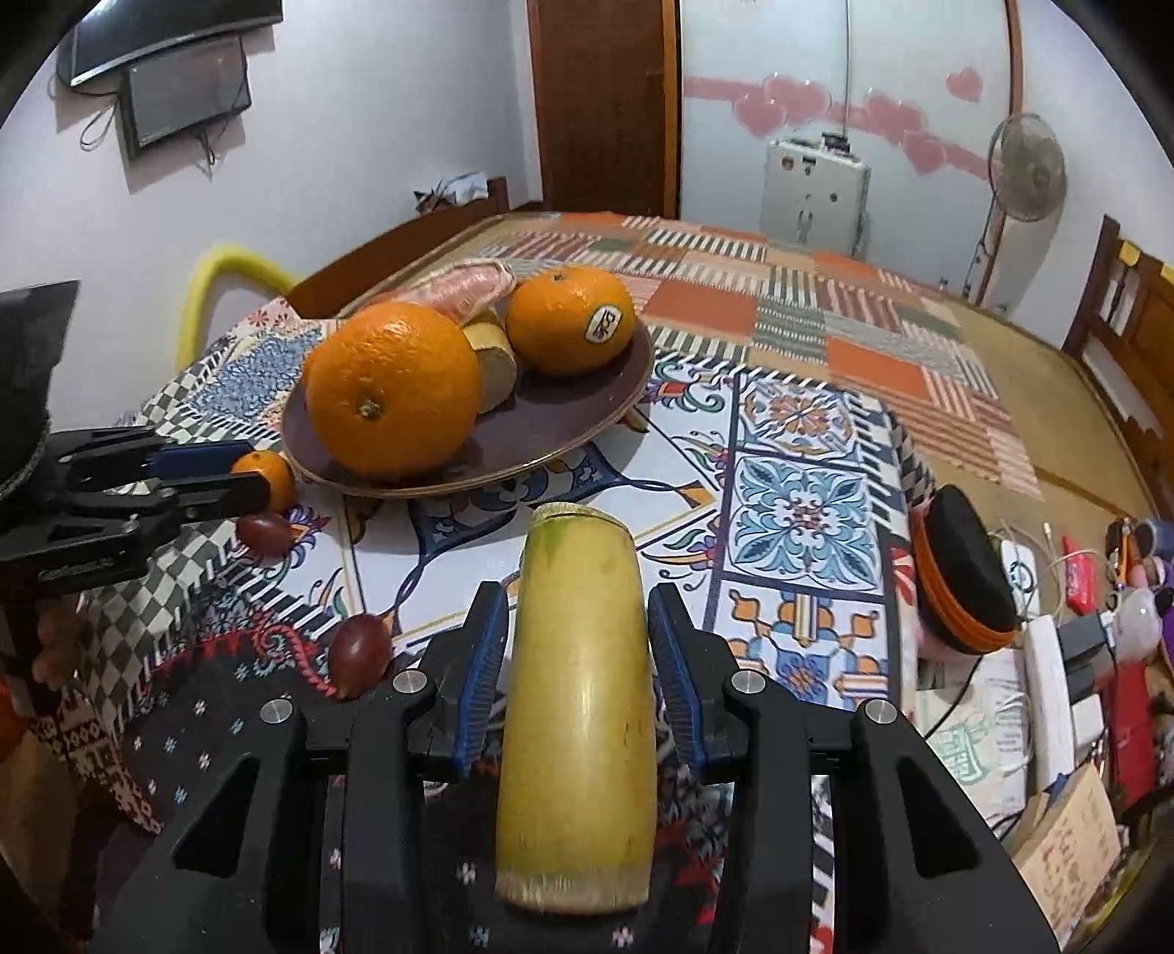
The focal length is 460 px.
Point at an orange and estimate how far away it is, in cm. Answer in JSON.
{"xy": [569, 319], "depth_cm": 18.8}
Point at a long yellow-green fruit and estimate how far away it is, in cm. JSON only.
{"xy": [577, 796], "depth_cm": 7.2}
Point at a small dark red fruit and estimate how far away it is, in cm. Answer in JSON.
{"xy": [360, 647], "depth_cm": 12.1}
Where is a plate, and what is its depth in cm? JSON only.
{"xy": [552, 415], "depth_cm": 19.8}
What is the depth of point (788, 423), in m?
0.21
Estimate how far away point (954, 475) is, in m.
0.42
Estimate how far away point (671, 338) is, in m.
0.62
